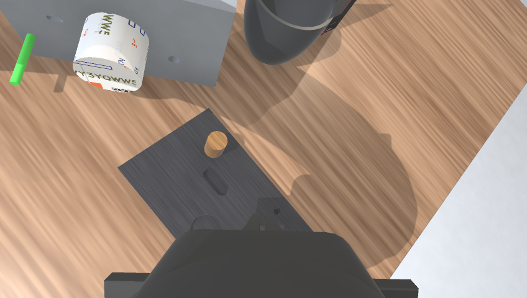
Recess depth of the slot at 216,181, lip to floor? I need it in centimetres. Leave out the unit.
0.6
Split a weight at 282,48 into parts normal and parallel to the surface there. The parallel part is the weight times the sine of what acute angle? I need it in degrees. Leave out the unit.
84
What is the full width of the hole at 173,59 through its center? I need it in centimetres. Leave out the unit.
0.9
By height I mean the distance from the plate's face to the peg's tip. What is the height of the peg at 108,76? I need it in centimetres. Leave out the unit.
3.6
